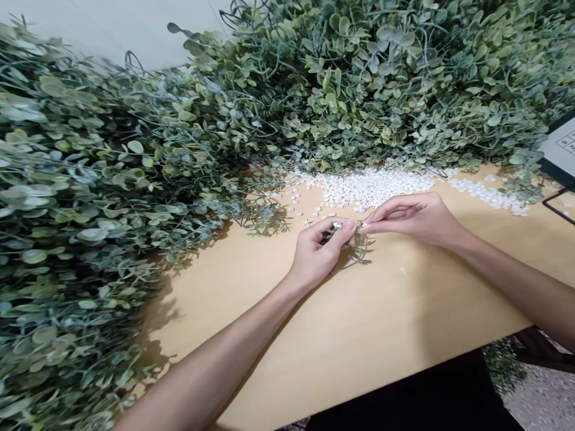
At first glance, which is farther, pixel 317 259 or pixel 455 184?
pixel 455 184

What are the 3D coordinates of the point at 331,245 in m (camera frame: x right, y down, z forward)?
(0.050, 0.047, 0.223)

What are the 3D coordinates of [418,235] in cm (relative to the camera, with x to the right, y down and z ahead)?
(14.7, 3.2, 19.0)

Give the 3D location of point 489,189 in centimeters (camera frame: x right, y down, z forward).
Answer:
(32.9, -5.8, 23.3)

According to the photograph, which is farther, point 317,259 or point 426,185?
point 426,185

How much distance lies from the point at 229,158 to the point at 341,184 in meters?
0.215

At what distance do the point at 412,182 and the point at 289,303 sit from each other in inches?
11.71

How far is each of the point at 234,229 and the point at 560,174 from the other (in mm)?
548

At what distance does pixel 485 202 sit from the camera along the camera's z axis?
0.755 ft

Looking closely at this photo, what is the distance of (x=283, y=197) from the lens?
1.207 feet

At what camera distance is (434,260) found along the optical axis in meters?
0.223

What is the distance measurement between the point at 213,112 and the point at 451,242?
390 millimetres

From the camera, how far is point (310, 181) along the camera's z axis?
363 millimetres

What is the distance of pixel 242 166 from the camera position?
0.425m

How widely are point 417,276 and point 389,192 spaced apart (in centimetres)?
17.9

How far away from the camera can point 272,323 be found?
238 mm

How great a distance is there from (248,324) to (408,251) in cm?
22.4

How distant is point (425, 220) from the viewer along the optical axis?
0.185m

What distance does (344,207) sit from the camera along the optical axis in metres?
0.315

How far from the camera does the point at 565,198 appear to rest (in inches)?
7.22
